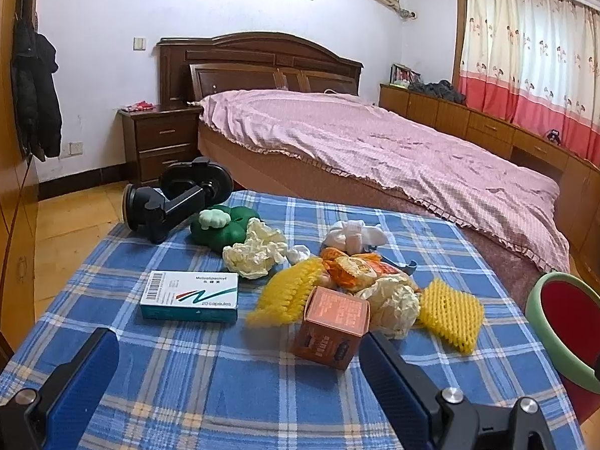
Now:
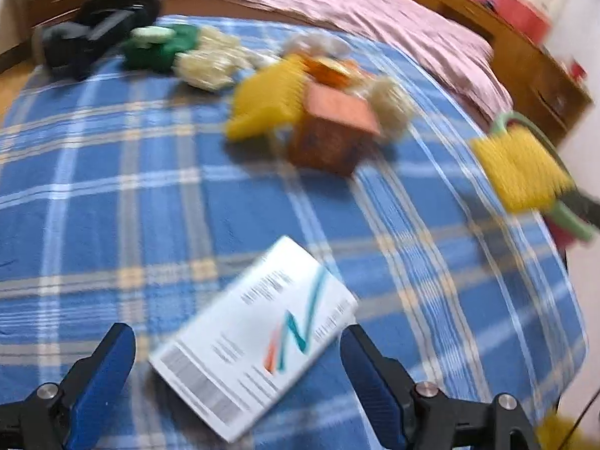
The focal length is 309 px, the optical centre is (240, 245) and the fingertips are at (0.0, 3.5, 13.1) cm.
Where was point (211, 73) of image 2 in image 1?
[249, 266]
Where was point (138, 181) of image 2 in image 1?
[170, 345]
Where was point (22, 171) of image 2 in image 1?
[92, 307]
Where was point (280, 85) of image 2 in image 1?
[288, 290]
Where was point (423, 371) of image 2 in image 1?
out of view
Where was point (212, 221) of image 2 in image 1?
[211, 389]
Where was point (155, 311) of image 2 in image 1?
[149, 436]
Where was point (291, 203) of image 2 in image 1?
[279, 387]
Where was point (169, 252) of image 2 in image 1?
[173, 401]
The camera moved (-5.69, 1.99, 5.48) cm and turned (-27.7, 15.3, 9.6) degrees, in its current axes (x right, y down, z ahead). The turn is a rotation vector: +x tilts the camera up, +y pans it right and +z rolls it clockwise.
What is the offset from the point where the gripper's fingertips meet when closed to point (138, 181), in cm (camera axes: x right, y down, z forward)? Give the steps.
Match in image 1: (170, 345)
Lens distortion: small
Without the rotation = (170, 345) rotated by (27.7, -15.3, -9.6) degrees = (86, 212)
Parallax in x = 86 - 138 = -52 px
Pixels from centre = 86 - 240 = -154 px
Depth = (focal length × move right - pixels from centre × move ahead) / parallax = (309 × (-5.69) - (-154) × 5.48) / (-52) = (-1758.21 - (-843.92)) / (-52) = -914.29 / (-52) = 17.6 cm
Right of the camera ≈ -6.1 cm
Down from the camera ≈ -3.9 cm
Offset = (right, down, depth) - fingertips = (-6.1, -3.9, 17.6) - (0.0, 3.5, 13.1) = (-6.1, -7.4, 4.5) cm
Between the fingers? no
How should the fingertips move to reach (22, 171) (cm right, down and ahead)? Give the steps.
Match in image 1: (92, 307)
Lens distortion: too large to triangulate
Estimated depth ≈ 17.9 cm
Right of the camera ≈ -15.9 cm
Down from the camera ≈ -5.4 cm
Offset = (right, down, depth) - fingertips = (-15.9, -5.4, 17.9) - (0.0, 3.5, 13.1) = (-15.9, -8.9, 4.8) cm
Between the fingers? no
